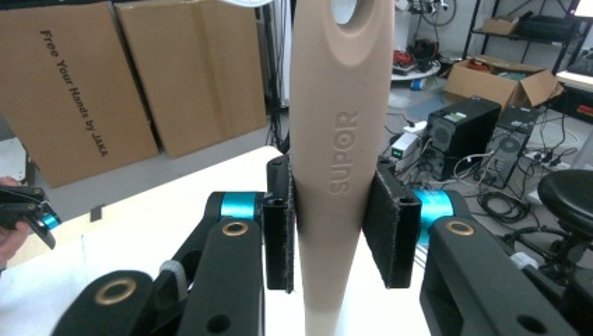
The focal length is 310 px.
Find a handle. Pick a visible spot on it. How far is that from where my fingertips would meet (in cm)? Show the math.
Where the fingertips would meet: pixel (320, 185), depth ≈ 11.2 cm
Handle: pixel (336, 175), depth ≈ 8.3 cm
Forward = object depth − fingertip depth = 8.3 − 11.2 = -2.9 cm
Right of the fingertips ≈ 0.2 cm
Down from the fingertips ≈ -0.4 cm
Distance = √(forward² + right² + down²) = √((-2.9)² + 0.2² + (-0.4)²) = 2.9 cm
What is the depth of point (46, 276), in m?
0.508
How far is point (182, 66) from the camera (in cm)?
177.3
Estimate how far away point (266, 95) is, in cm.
231.5
